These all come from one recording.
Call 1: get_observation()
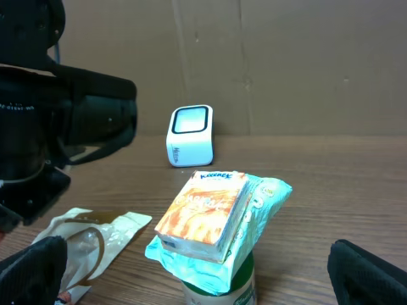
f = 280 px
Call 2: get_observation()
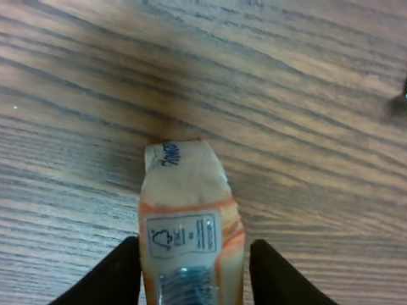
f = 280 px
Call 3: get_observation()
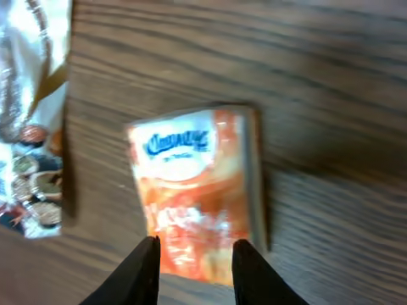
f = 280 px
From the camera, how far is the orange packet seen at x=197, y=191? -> 11.0 centimeters
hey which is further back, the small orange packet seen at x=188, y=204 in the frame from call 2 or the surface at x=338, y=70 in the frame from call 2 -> the surface at x=338, y=70 in the frame from call 2
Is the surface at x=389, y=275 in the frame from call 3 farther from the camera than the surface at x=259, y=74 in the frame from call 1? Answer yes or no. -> no
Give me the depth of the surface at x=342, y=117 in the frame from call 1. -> 56.2 centimeters
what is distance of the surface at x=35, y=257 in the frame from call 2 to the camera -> 11.6 centimeters
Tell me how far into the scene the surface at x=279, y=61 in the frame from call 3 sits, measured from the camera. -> 10.9 centimeters
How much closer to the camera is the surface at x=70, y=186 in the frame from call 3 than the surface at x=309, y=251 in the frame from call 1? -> 14.1 centimeters
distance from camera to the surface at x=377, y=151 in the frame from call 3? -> 10.5 centimeters
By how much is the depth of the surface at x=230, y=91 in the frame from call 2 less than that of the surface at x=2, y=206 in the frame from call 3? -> 5.9 centimeters
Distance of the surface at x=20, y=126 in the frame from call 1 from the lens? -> 19.9 centimeters
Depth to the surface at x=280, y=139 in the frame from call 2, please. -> 11.9 centimeters
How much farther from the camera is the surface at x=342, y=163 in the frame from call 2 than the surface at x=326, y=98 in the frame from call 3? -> 2.1 centimeters
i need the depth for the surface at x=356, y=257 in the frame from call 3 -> 11.9 centimeters
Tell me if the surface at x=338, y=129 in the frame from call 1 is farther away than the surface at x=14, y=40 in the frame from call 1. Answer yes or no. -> yes
